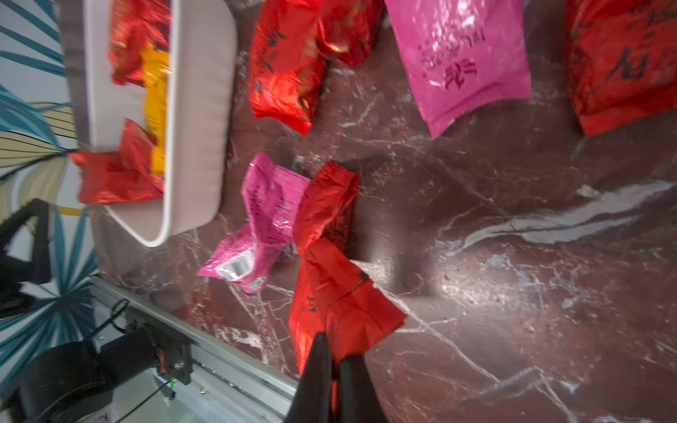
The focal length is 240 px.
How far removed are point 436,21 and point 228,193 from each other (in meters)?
0.24

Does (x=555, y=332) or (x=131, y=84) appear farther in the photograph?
(x=131, y=84)

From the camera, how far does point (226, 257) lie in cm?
20.2

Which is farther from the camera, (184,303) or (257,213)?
(184,303)

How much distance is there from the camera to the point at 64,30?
0.44 meters

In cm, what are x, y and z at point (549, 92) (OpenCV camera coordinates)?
(11.7, -5.8, 12.7)

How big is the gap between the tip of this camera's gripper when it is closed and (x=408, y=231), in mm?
103

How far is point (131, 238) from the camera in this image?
1.361 feet

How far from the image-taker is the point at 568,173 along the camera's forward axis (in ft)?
0.42

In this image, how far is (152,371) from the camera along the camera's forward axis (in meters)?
0.44

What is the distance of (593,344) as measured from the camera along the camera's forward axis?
0.13 m

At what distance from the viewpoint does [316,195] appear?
17.6 cm

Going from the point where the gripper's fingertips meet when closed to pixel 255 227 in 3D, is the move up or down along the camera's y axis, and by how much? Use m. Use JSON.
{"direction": "up", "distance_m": 0.036}

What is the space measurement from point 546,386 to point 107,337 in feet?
2.53

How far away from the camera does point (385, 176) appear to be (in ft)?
0.58

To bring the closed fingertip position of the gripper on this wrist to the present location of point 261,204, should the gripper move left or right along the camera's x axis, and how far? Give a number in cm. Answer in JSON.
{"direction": "left", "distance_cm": 5.8}

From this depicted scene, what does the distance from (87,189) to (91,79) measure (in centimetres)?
11.1

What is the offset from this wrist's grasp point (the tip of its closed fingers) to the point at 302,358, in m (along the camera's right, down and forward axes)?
(-0.015, 0.014, 0.015)

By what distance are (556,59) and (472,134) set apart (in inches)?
1.93

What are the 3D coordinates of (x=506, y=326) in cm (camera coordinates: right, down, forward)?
(11.2, 7.1, 15.2)

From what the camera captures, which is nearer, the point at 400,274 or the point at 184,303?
the point at 400,274

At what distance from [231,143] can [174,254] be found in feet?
0.66

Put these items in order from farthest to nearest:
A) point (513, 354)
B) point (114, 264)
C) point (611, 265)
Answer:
point (114, 264) > point (513, 354) > point (611, 265)

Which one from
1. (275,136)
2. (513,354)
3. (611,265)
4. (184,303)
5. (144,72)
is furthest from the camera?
(184,303)

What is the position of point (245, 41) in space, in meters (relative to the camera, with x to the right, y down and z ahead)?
(-0.083, -0.149, 0.227)

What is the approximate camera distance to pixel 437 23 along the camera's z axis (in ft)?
0.39

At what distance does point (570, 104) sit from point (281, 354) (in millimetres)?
305
